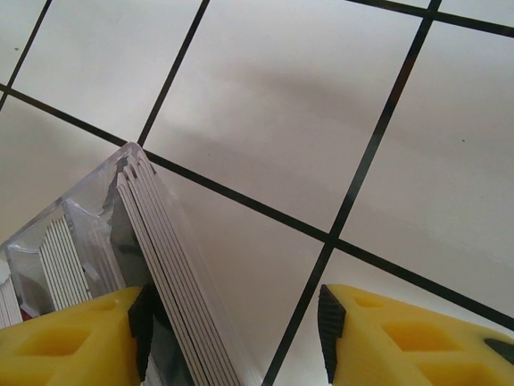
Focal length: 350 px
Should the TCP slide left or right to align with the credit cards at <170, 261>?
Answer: left
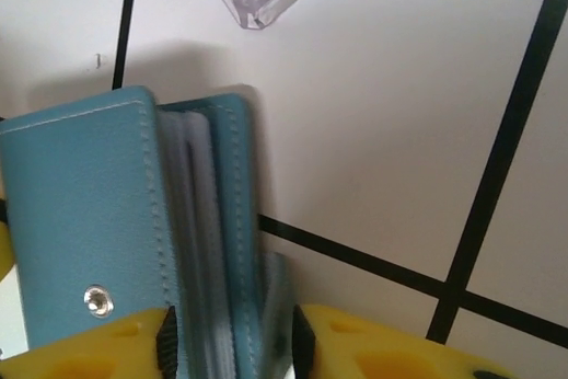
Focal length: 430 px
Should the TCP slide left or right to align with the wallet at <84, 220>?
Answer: left
